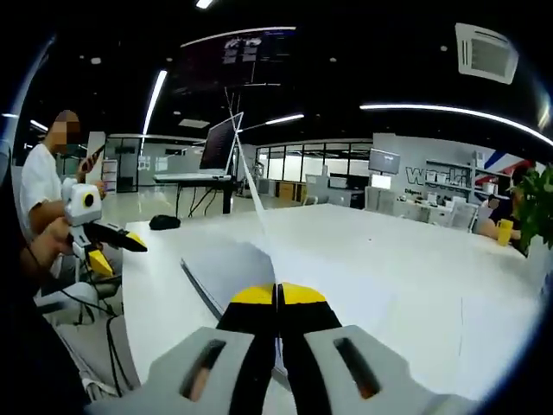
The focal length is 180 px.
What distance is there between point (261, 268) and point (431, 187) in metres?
5.29

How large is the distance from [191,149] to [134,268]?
6107 millimetres

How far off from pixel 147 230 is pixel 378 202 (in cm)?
264.4

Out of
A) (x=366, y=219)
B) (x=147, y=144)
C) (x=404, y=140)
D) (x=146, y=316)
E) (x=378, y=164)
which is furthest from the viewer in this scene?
(x=147, y=144)

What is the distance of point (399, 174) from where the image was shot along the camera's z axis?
4344mm

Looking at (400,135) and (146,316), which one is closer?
(146,316)

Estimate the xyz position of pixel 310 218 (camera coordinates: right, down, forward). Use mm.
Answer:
(142, 56, 764)

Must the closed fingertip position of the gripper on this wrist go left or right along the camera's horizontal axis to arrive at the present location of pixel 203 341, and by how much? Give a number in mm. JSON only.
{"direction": "left", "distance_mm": 38}

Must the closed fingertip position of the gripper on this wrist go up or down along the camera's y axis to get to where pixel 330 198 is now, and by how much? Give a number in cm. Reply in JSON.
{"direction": "up", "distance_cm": 17.8}

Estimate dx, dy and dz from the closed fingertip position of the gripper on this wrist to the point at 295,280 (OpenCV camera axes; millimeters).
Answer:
(19, 66, 146)

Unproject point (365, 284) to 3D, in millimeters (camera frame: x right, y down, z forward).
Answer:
(146, 133, 257)

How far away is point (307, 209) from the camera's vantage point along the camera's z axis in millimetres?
992

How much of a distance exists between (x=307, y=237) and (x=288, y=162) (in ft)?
16.82

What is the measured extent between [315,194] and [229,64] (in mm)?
2715

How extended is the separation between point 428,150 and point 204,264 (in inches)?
220.77

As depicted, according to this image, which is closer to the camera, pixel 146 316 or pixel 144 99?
pixel 146 316

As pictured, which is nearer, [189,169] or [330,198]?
[330,198]

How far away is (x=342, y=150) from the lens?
503.7cm

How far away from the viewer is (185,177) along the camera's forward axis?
518 millimetres

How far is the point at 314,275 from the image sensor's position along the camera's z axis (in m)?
0.29

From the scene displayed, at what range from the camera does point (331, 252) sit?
15.69 inches

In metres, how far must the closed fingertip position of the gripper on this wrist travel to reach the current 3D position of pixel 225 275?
0.15

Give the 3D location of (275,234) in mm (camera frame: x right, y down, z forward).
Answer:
(-6, 84, 512)

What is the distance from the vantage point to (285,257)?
362 millimetres

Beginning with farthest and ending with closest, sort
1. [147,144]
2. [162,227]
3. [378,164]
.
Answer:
[147,144]
[378,164]
[162,227]

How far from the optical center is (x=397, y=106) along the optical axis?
8.415 ft

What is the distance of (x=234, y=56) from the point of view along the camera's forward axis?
570mm
